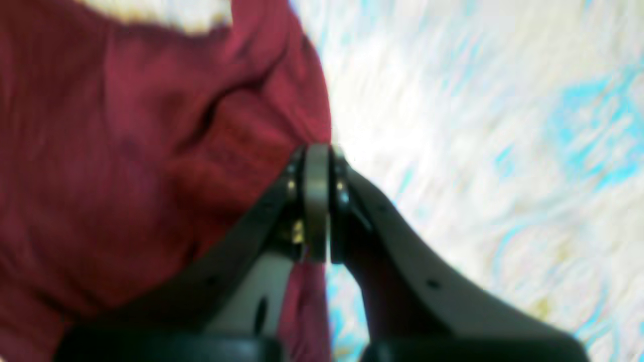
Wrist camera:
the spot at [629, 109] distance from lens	24.0 centimetres
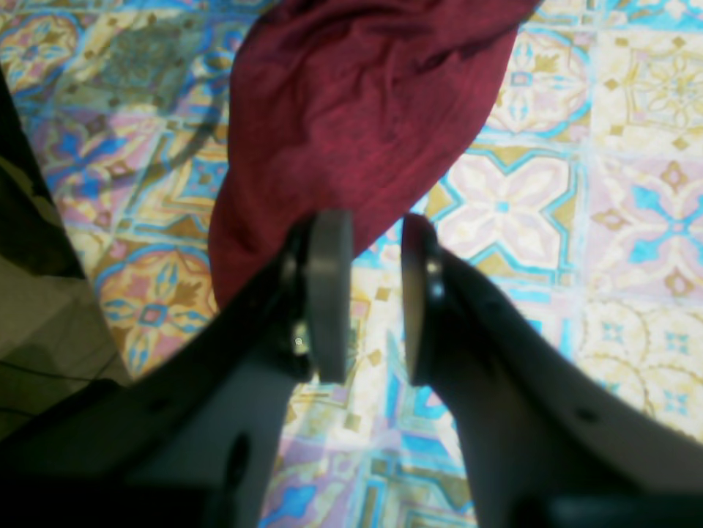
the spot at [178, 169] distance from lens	26.0 centimetres
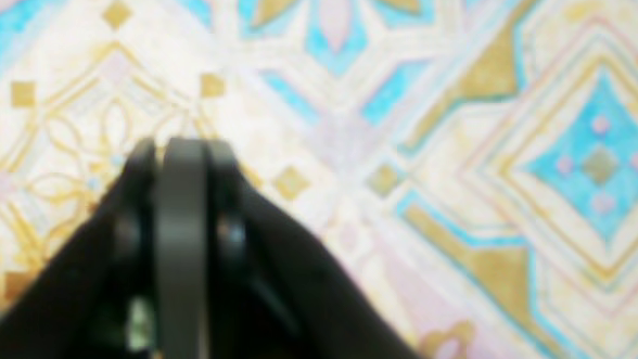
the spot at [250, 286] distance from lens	8.5 centimetres
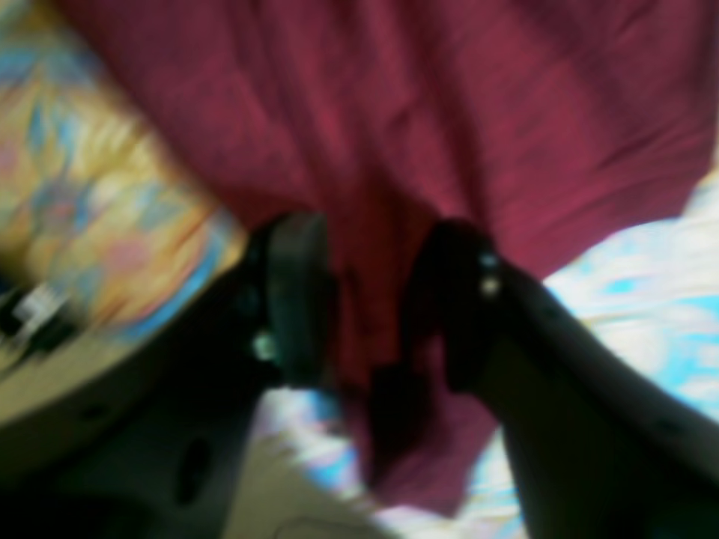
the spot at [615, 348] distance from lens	16.8 centimetres
